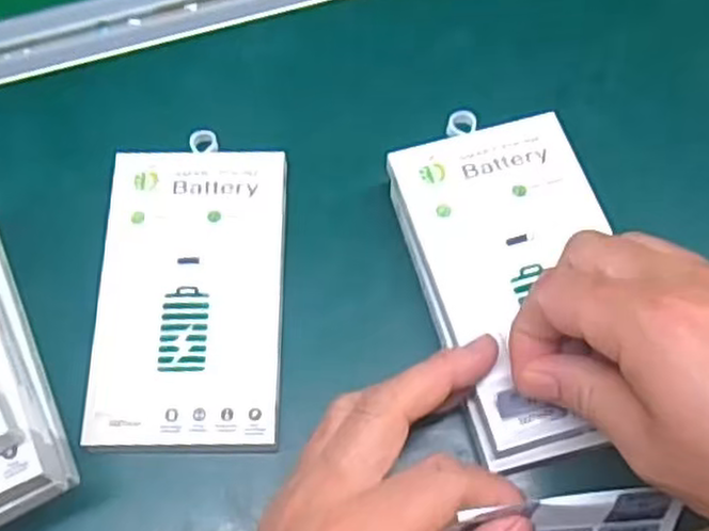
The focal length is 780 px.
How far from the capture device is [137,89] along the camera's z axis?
0.390 m

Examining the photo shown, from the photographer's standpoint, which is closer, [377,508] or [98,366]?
[377,508]

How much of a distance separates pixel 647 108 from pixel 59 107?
0.944ft

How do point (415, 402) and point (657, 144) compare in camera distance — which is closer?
point (415, 402)

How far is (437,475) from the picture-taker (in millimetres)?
255

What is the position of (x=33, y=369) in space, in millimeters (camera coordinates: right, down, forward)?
(-131, 43, 316)

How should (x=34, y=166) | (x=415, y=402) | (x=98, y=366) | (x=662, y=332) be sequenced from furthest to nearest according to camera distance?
(x=34, y=166) > (x=98, y=366) > (x=415, y=402) > (x=662, y=332)

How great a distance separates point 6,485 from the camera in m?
0.261

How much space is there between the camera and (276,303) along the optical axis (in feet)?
1.072

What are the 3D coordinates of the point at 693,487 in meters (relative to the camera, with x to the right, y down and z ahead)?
(0.100, 0.066, 0.235)

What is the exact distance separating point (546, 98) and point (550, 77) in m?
0.013

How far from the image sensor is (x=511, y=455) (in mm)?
302

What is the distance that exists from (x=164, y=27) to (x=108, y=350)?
0.614 feet

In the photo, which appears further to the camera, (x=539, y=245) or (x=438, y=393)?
(x=539, y=245)

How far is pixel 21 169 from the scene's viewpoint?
0.362 m

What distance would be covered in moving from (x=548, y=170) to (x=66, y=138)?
22.5 cm

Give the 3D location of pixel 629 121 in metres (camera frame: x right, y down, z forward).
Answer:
(0.132, -0.070, 0.381)

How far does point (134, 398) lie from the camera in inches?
12.35

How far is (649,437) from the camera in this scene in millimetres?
243

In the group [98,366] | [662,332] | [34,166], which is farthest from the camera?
[34,166]

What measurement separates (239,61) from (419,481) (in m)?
0.241

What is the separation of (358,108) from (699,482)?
232mm

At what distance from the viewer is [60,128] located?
37.5cm
